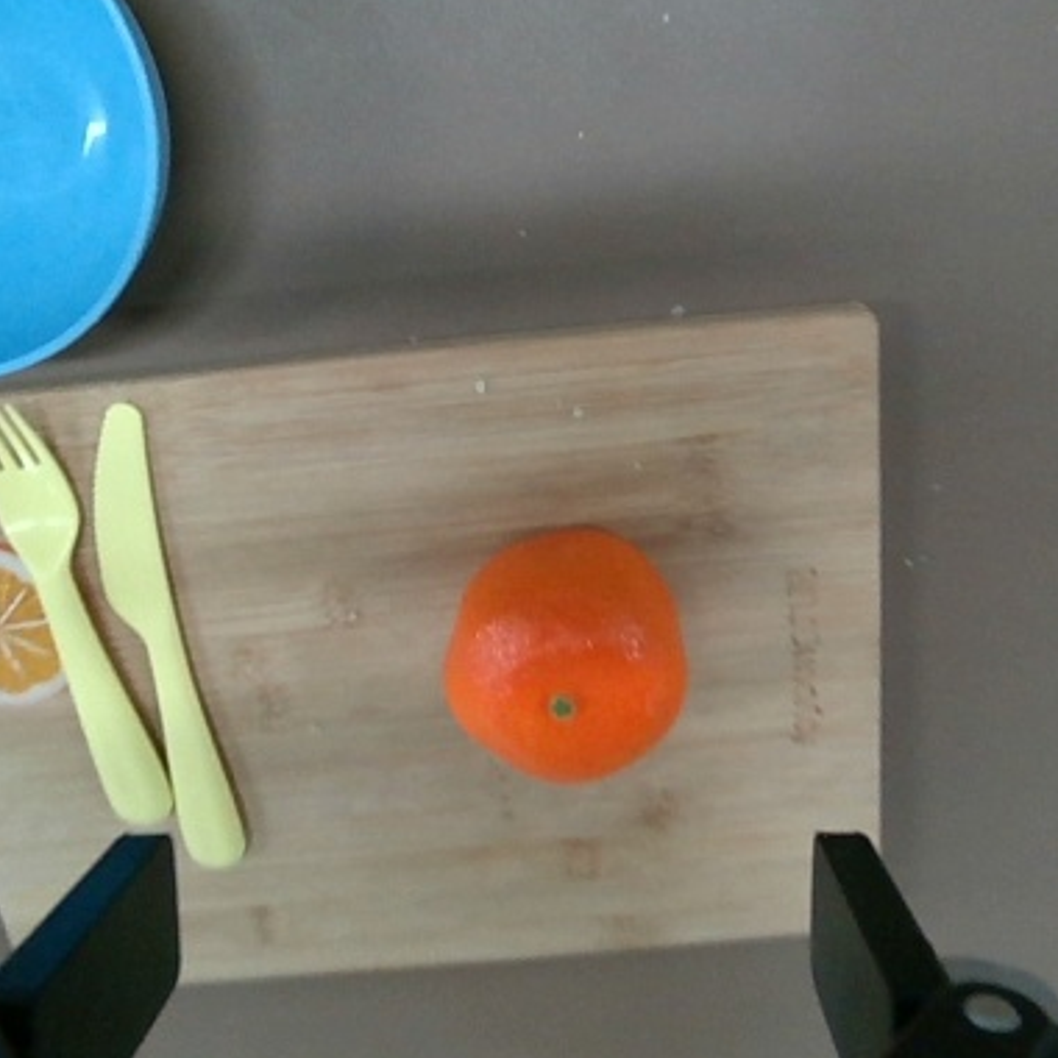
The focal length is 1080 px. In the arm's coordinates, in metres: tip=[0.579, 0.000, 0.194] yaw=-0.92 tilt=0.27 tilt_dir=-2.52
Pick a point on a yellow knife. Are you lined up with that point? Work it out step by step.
Yellow knife: at (168, 633)
Going straight down, the gripper lands at: (535, 436)
Offset right in the picture ≈ -0.123 m
Offset up in the picture ≈ -0.065 m
Picture right, in the arm's axes = (cos(yaw), sin(yaw)) = (cos(-0.92), sin(-0.92)) = (0.606, -0.796)
Picture up, in the arm's axes = (-sin(yaw), cos(yaw)) = (0.796, 0.606)
Move = offset right × picture right + offset up × picture up = -0.123 × (0.606, -0.796) + (-0.065) × (0.796, 0.606) = (-0.126, 0.059) m
New position = tip + move = (0.579, 0.000) + (-0.126, 0.059) = (0.453, 0.059) m
Distance to move = √((-0.126)² + 0.059²) = 0.139 m
Lined up (within 0.02 m)? 0.139 ≥ 0.02, so no
